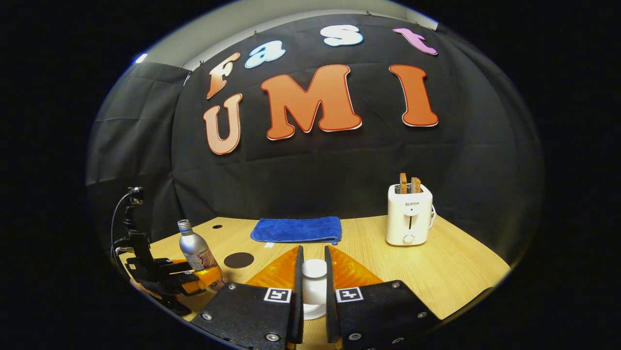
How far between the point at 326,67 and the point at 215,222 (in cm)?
102.8

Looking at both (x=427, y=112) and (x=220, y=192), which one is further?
(x=220, y=192)

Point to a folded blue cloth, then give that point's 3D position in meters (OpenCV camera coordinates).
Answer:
(296, 229), at (-0.058, 0.216, 0.552)

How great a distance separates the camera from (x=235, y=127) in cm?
63.8

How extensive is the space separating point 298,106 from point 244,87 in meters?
0.34

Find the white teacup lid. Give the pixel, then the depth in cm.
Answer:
[314, 272], 10.6 cm

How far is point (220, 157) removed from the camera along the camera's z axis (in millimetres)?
696

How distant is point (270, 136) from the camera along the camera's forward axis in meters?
0.60

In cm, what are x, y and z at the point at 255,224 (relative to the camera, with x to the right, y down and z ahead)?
(-26.9, 24.5, 67.7)

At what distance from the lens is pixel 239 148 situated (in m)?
0.66

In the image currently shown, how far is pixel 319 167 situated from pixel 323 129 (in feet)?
0.55

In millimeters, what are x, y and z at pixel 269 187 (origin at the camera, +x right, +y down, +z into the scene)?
(-190, 42, 668)

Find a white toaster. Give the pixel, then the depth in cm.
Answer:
(409, 215), 31.8 cm

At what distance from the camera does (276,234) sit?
519 mm

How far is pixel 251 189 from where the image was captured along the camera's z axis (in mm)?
693

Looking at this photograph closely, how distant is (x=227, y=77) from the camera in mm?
594

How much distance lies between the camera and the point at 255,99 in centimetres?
58.6

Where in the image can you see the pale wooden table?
(436, 272)

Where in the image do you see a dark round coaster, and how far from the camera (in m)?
(238,260), 0.376 m

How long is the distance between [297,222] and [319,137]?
1.283 feet

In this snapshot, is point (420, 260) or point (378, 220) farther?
point (378, 220)

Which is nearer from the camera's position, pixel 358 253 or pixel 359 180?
pixel 358 253
